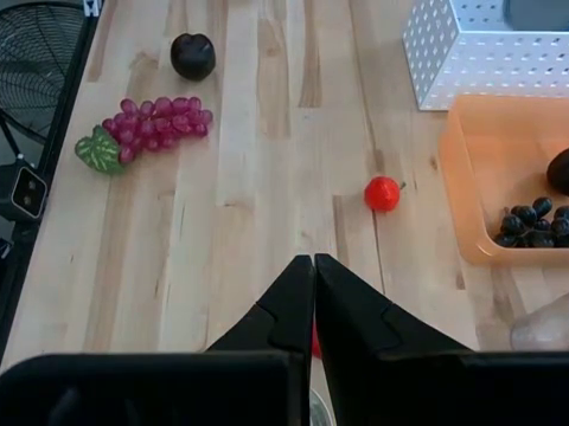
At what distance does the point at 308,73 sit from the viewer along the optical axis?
0.523m

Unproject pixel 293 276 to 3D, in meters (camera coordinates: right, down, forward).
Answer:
(0.002, 0.015, 0.090)

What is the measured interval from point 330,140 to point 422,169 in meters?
0.116

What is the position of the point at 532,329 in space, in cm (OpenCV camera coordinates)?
(24.8, 11.6, 38.2)

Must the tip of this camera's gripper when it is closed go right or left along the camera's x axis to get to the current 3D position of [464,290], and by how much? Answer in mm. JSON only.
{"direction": "right", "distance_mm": 175}

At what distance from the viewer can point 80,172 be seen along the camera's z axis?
0.441 metres

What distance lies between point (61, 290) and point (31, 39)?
0.947 metres

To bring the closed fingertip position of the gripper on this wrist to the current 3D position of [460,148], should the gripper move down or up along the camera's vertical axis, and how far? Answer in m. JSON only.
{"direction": "up", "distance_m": 0.086}

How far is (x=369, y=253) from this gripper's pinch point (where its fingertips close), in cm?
31.3

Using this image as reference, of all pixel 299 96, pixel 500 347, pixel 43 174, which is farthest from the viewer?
pixel 299 96

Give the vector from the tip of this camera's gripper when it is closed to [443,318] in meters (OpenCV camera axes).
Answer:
(0.149, 0.088, 0.274)

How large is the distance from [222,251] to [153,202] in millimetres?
98

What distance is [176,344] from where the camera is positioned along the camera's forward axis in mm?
363

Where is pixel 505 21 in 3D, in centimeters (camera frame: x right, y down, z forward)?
(31.0, -26.9, 53.4)

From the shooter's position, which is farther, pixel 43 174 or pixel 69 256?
pixel 43 174

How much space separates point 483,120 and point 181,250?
0.383 metres

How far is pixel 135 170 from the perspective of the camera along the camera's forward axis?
445mm

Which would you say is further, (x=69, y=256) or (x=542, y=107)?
(x=542, y=107)

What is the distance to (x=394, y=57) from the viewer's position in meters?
0.543

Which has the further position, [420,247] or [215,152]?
[215,152]

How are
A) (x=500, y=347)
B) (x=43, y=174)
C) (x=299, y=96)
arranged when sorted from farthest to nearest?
(x=299, y=96) > (x=43, y=174) > (x=500, y=347)

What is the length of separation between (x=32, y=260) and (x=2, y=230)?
1.133 m

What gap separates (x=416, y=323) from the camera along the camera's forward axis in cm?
6.8

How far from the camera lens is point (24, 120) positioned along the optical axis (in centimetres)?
123.8

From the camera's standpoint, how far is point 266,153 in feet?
1.517

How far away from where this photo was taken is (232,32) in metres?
0.553

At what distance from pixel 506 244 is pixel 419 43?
0.278 m
